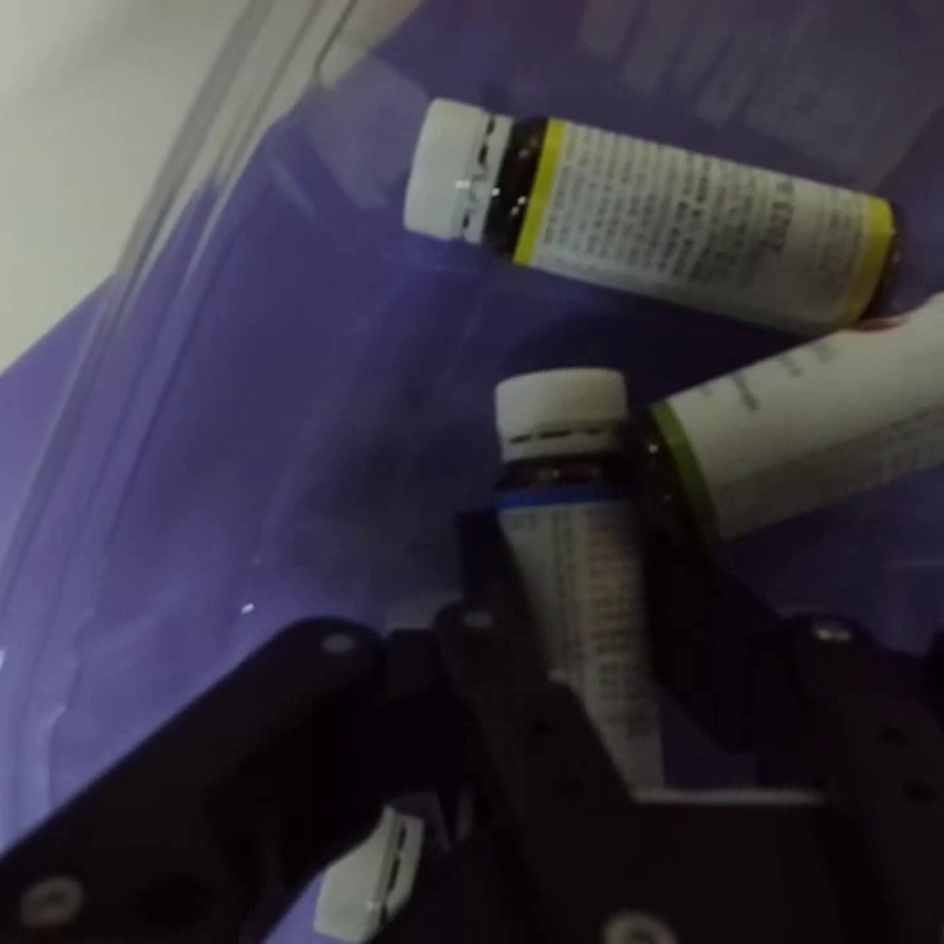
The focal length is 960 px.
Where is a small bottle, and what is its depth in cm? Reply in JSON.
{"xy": [740, 240], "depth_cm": 15.6}
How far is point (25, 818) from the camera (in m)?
0.182
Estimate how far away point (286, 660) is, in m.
0.116
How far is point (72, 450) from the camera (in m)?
0.182
